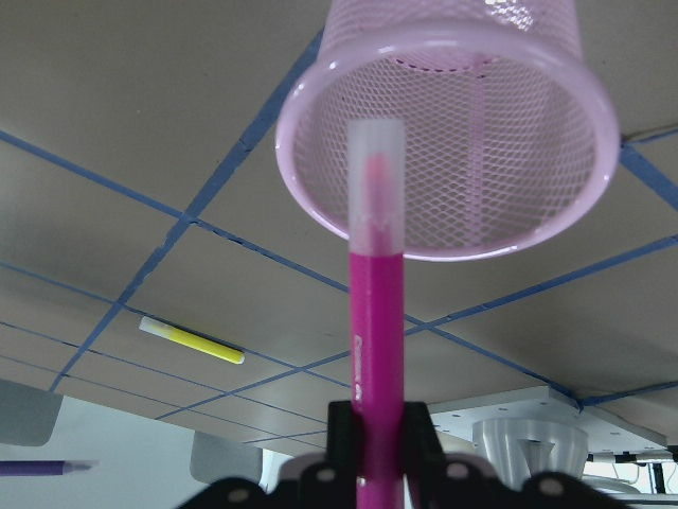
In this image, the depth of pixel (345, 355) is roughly 572 mm.
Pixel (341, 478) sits 112 mm from the camera.
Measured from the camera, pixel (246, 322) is 531 mm away.
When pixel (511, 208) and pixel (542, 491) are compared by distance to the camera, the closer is pixel (542, 491).
